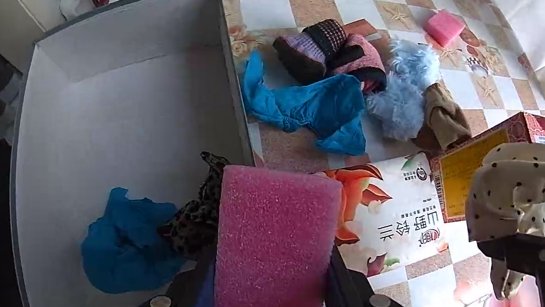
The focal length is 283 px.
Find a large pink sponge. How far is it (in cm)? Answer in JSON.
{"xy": [273, 254], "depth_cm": 9.9}
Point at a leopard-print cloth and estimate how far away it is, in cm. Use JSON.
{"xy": [196, 213], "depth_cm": 22.9}
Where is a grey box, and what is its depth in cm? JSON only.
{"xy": [128, 103], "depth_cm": 28.0}
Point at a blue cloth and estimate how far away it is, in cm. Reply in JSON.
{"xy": [124, 240], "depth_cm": 21.3}
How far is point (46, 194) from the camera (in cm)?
20.8
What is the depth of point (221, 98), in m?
0.289
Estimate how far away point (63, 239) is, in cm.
22.3
